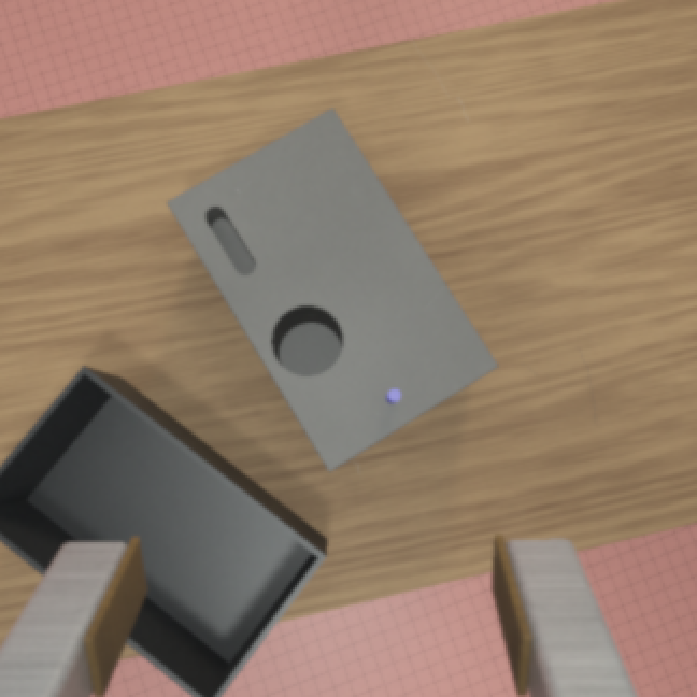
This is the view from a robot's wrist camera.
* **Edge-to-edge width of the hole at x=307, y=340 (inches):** 1.4
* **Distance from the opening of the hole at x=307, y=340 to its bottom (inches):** 2.1
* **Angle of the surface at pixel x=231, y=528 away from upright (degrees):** 90
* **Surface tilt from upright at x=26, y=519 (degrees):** 0
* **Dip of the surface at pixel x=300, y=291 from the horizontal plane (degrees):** 0
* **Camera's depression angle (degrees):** 82
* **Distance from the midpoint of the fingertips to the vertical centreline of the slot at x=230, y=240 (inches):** 5.3
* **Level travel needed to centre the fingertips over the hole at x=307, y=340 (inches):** 3.0
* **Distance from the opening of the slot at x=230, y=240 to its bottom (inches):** 0.8
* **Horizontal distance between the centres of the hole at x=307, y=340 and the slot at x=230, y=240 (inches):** 2.5
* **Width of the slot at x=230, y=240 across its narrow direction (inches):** 0.4
